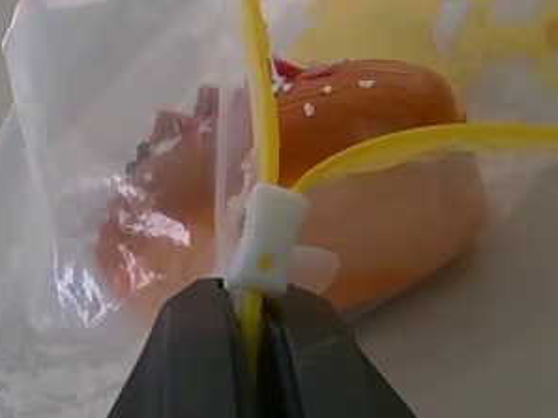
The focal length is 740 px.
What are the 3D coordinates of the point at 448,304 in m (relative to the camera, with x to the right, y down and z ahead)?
(0.033, 0.019, 0.153)

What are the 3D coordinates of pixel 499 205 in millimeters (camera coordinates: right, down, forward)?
(46, 0, 165)

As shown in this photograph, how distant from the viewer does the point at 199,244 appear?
15.0 cm

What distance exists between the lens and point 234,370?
73mm

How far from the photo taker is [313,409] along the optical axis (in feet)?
0.226

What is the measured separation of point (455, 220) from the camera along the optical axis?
0.161 metres

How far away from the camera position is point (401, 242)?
0.521 ft

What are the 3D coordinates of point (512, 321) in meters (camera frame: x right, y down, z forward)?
(0.042, 0.021, 0.143)

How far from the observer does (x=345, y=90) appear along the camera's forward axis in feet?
0.501

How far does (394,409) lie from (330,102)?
0.291 feet

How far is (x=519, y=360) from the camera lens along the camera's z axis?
0.137 metres

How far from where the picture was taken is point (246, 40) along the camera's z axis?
11.0 centimetres

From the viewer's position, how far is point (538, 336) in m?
0.138

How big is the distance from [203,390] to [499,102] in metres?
0.132
